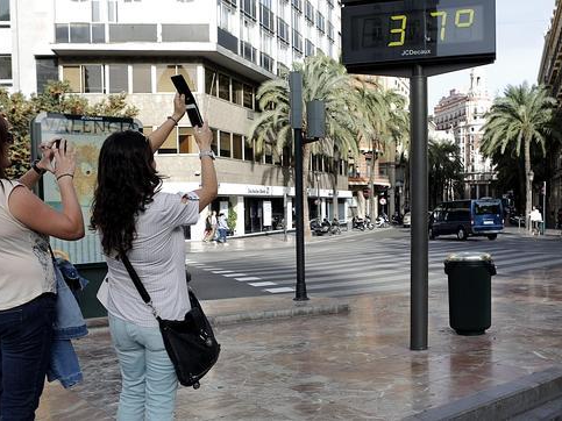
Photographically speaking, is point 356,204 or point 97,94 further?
point 356,204

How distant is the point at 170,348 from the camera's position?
9.55 feet

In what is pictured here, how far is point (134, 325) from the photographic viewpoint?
2937 millimetres

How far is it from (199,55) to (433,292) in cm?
2444

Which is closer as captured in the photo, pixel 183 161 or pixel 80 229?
pixel 80 229

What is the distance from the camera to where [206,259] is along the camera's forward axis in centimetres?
2177

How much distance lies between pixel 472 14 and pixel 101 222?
4497mm

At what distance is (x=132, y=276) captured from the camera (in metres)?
2.92

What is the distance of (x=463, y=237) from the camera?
30.8m

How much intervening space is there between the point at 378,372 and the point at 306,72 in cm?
3014

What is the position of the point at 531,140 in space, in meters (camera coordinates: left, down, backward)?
(-18.38, -5.18, -44.41)

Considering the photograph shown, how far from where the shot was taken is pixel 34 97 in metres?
25.3

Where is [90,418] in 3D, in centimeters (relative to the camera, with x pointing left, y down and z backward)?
(143, 156, -451)

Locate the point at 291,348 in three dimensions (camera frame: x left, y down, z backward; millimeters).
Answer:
(-117, 1540, -6728)

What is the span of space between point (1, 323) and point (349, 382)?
3.37 metres

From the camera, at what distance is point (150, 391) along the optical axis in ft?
9.82

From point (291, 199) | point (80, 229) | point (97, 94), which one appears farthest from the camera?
point (291, 199)

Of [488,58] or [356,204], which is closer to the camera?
[488,58]

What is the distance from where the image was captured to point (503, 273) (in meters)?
15.2

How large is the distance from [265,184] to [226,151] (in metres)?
5.59

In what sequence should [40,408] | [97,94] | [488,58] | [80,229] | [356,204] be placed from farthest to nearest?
[356,204] → [97,94] → [488,58] → [40,408] → [80,229]

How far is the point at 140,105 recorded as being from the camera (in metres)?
32.7

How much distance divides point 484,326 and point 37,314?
18.8 feet
